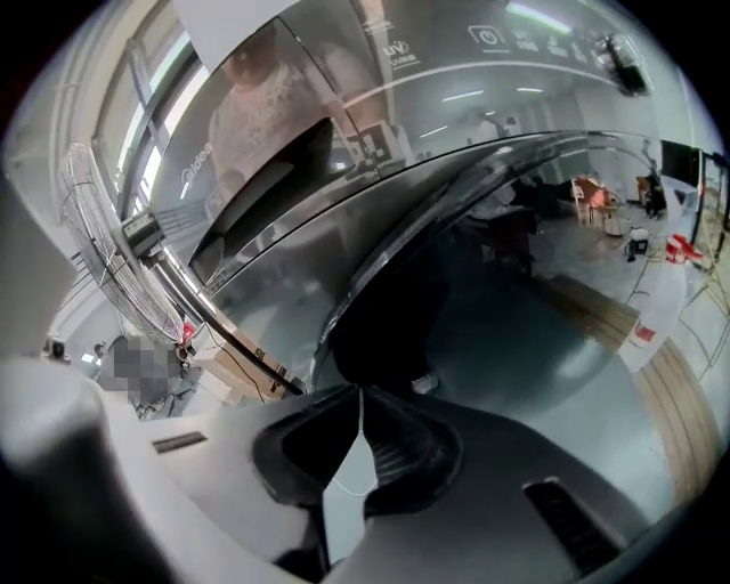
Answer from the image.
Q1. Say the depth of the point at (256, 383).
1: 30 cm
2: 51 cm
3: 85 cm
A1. 3

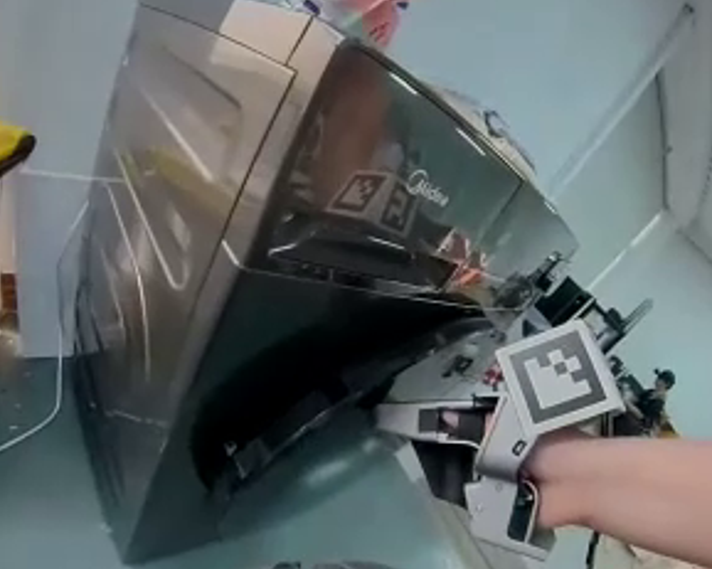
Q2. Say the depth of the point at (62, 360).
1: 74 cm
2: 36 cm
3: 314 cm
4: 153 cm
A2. 1

